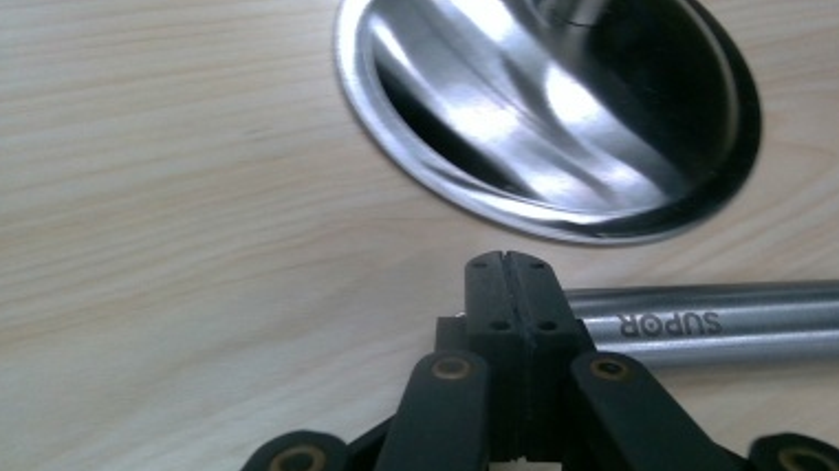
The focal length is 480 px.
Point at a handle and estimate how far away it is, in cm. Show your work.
Position in the image: (749, 322)
Edge pixels: (745, 285), (747, 360)
Apparent size = √((747 − 745)² + (360 − 285)²) = 75 px
Real size ≈ 1.9 cm
Depth = focal length × real size ÷ apparent size = 480 × 1.9 ÷ 75 = 12.2 cm
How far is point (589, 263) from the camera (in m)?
0.132
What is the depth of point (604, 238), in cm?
13.3
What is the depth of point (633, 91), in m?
0.158
